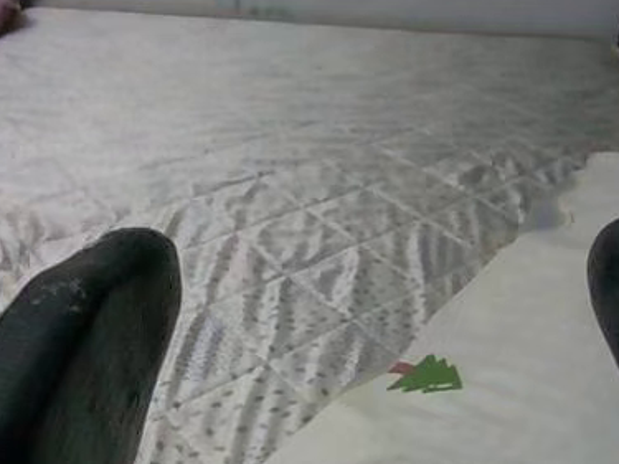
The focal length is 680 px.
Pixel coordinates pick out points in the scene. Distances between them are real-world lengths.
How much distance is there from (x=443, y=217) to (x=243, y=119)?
1.201ft

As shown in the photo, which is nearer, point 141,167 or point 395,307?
point 395,307

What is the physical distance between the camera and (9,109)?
1038 mm

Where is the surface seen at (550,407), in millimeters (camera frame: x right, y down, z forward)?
(132, 96, 363)

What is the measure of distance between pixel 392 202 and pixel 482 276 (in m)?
0.323

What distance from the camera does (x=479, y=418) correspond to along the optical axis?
14.53 inches

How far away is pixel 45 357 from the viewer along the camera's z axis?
0.215ft

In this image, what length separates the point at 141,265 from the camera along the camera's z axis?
0.090 m

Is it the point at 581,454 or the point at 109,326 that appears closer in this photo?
the point at 109,326

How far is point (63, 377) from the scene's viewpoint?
2.58 inches

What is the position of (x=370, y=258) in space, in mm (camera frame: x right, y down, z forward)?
(66, 29, 733)

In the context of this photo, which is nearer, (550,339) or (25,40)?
(550,339)

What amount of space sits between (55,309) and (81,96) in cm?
108.6

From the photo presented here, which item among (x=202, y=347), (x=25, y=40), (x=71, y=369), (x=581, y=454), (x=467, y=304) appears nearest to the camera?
(x=71, y=369)

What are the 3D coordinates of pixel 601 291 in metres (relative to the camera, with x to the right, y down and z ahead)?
(0.043, 0.009, 0.097)

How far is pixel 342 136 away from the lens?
0.978 meters

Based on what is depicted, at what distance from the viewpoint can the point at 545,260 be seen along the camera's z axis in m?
0.485

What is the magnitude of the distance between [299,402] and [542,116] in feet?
2.259

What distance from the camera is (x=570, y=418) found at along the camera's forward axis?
35.5 centimetres

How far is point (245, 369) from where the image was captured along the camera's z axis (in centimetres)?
59.5

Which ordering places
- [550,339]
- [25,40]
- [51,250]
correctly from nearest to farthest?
[550,339] → [51,250] → [25,40]

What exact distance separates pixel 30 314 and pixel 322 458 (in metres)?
0.333
